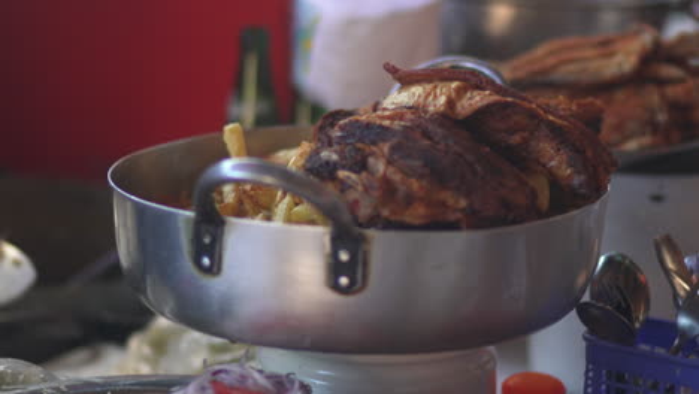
Question: Pixel (200, 311) or the serving spoon at (616, 300), which one's closer?
Answer: pixel (200, 311)

Question: Looking at this photo, what's the depth of the pork meat piece at (513, 127)?
Answer: 0.956 meters

Question: Let me know the depth of pixel (378, 191).
Answer: 0.879 meters

Question: Depth estimate for pixel (423, 164), please.
Answer: 0.887 meters

Question: In this photo, does pixel (157, 254) lie less than 0.4 meters from the point the shot was taken from?
Answer: no

